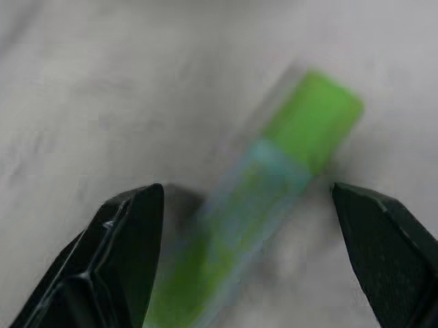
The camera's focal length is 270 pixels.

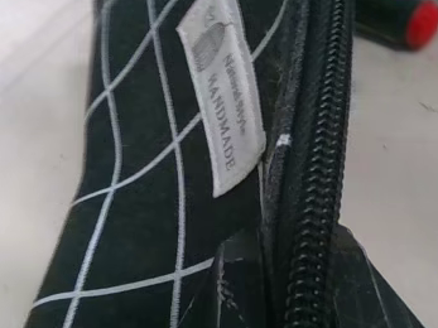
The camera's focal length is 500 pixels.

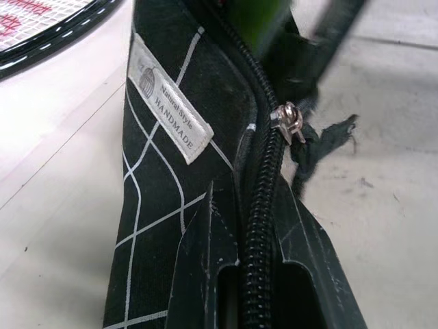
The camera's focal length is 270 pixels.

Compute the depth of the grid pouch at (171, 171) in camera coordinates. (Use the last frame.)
0.126 metres
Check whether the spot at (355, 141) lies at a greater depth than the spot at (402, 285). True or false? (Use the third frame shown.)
True
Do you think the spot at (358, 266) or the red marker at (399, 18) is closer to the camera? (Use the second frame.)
The spot at (358, 266)
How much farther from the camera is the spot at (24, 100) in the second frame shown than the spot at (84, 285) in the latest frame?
0.091 metres
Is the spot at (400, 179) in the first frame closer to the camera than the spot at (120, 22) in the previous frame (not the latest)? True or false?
True
